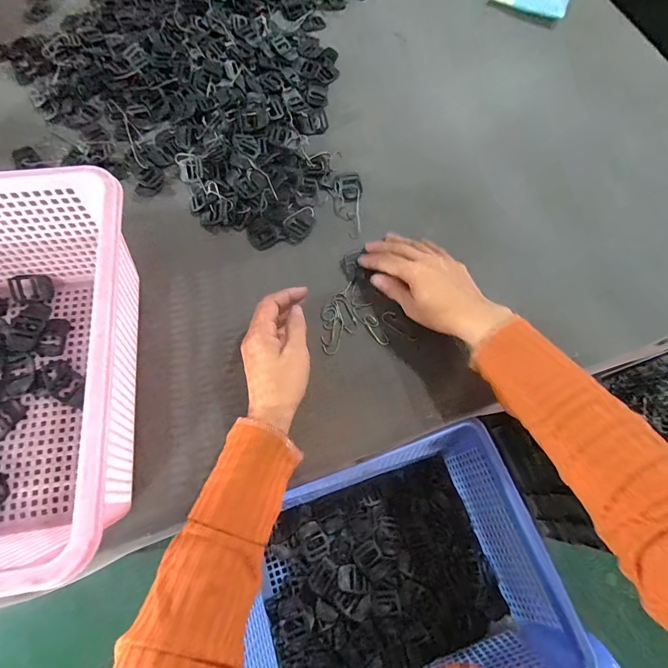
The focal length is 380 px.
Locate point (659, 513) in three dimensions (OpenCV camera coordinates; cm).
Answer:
(22.5, 12.4, 26.5)

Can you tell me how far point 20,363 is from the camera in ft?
1.27

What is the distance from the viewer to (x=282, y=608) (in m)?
0.42

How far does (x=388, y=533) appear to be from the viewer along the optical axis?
448 millimetres

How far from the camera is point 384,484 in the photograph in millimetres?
466

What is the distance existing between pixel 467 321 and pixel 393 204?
203mm

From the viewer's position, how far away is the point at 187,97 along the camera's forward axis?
20.40 inches

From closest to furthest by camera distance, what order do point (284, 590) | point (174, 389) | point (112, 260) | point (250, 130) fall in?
1. point (112, 260)
2. point (174, 389)
3. point (284, 590)
4. point (250, 130)

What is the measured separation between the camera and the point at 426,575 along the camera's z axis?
0.43 m

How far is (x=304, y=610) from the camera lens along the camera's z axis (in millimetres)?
419

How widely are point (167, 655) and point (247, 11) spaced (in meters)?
0.78

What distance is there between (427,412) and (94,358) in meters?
0.30

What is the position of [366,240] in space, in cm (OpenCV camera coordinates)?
(3.9, -11.2, 46.1)

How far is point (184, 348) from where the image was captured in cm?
39.8

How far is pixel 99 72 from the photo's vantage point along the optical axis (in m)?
0.53

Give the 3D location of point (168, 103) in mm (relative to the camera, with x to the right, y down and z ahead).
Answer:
(-223, -310, 518)

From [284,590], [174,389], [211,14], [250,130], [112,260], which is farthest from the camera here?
[211,14]

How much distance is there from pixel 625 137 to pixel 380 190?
36.2 centimetres

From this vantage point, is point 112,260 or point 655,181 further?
point 655,181

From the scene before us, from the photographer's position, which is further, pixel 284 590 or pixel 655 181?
pixel 655 181

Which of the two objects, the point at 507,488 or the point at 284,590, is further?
the point at 284,590

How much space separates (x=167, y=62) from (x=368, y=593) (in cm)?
71.7

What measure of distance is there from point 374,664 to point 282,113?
0.66m
